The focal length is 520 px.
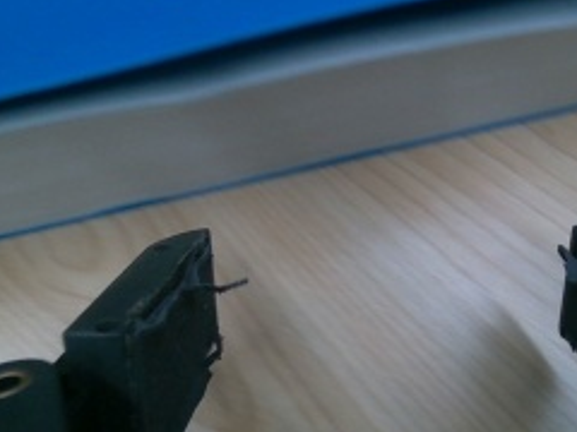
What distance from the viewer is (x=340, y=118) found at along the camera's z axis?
11.9 centimetres

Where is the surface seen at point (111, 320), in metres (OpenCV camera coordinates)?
(-0.022, 0.013, 0.067)

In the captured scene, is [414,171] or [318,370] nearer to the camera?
[318,370]

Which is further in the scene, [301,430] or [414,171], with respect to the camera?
[414,171]

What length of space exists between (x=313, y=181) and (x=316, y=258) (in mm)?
21

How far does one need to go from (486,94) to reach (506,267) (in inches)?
1.64

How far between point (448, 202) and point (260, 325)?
0.054 metres

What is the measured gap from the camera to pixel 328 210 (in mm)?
127

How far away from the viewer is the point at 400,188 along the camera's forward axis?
5.06 inches

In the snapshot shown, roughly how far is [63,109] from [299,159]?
0.052 m

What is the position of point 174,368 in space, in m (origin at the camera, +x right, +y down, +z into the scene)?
(-0.016, 0.021, 0.074)

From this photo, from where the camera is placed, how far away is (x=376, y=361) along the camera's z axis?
10.9 centimetres

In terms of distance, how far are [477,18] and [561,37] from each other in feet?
0.068

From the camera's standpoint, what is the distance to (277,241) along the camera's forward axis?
0.124 meters

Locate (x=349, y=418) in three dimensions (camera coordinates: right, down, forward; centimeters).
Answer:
(1.3, 4.1, 10.4)

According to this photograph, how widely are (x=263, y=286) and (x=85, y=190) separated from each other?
1.77 inches

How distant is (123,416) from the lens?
66 mm

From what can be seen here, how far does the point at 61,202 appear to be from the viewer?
0.404ft

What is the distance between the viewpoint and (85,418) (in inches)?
2.62

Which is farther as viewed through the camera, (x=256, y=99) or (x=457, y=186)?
(x=457, y=186)

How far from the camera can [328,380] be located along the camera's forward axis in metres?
0.108
